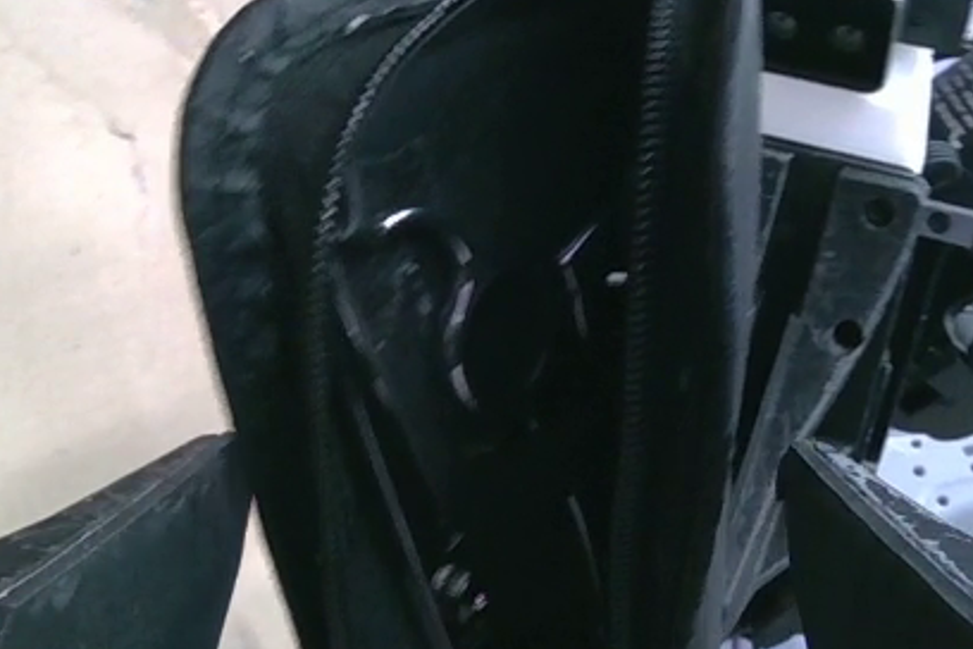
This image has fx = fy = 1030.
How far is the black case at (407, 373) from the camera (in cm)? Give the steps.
Actual size ≈ 6.7 cm
Edge pixels: (222, 373), (742, 373)
Size in pixels = 742 - 222 = 520 px
Depth = focal length · actual size / size in pixels = 1030 · 6.7 / 520 = 13.3 cm
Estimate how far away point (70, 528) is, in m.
0.105
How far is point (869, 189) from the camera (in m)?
0.258
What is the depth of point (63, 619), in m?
0.092
